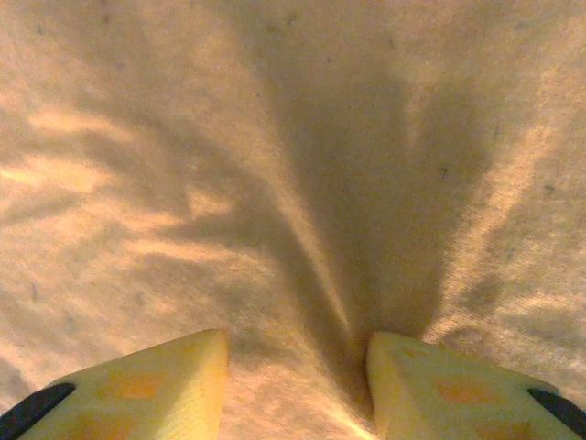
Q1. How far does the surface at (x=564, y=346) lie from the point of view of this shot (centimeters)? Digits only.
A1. 7.8

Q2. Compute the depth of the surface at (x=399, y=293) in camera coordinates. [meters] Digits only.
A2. 0.087

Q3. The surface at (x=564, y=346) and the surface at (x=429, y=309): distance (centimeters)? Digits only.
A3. 2.9

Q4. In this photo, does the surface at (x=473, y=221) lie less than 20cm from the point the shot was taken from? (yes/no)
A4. Yes

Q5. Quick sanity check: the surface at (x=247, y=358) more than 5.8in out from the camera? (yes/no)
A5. No

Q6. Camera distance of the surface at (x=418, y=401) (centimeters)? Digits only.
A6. 6.0

